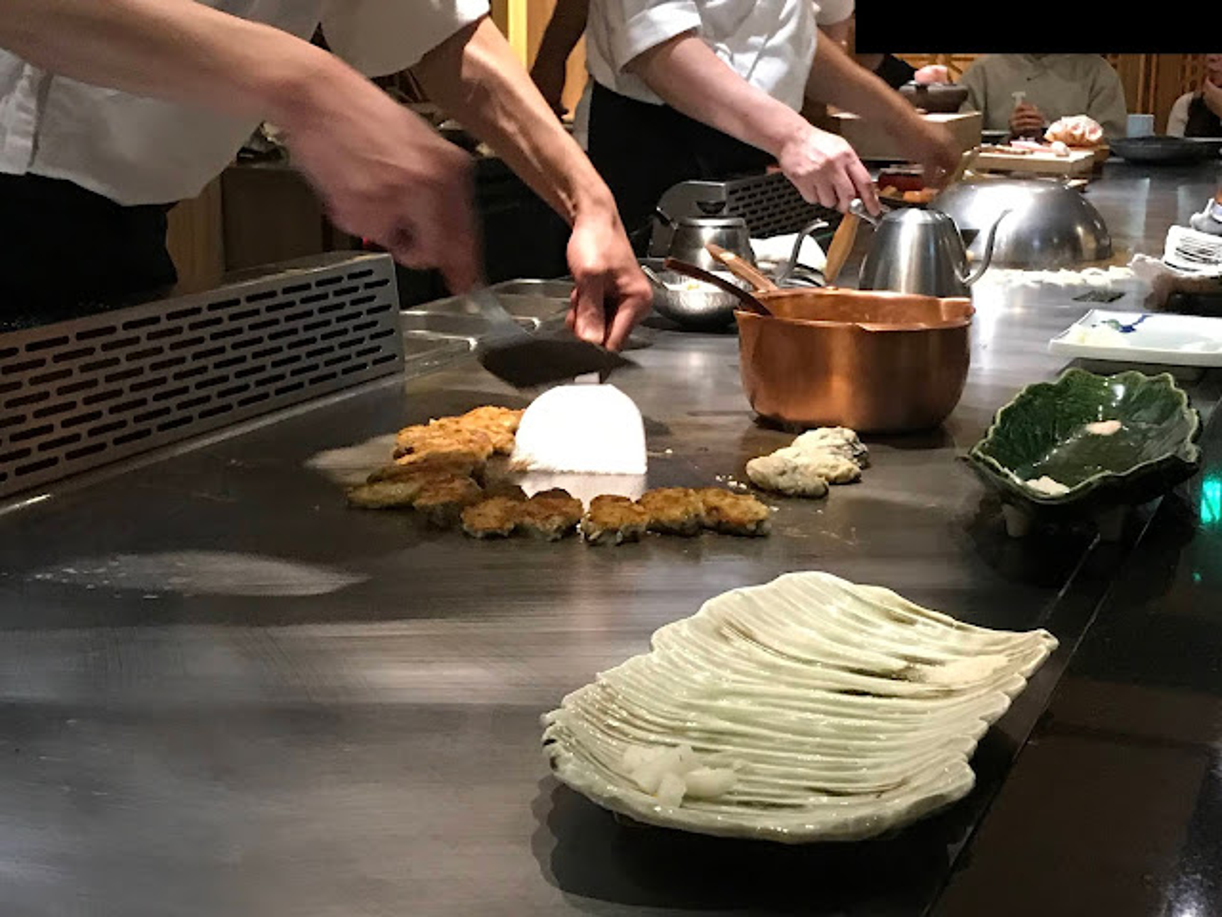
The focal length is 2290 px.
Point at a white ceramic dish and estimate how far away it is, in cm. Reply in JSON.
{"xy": [795, 711], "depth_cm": 122.3}
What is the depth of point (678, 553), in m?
1.507
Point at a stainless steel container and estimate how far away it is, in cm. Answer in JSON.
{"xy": [1028, 222], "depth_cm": 255.9}
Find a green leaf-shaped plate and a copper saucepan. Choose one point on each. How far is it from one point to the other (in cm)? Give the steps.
Green leaf-shaped plate: at (1087, 453), depth ≈ 162.9 cm
Copper saucepan: at (856, 358), depth ≈ 171.8 cm
Offset in the image plane ≈ 17.1 cm
Depth offset = 171.8 − 162.9 = 8.9 cm
Distance = √(offset in the image plane² + depth offset²) = √(17.1² + 8.9²) = 19.3 cm
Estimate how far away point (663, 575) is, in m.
1.468
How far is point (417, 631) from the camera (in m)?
1.381
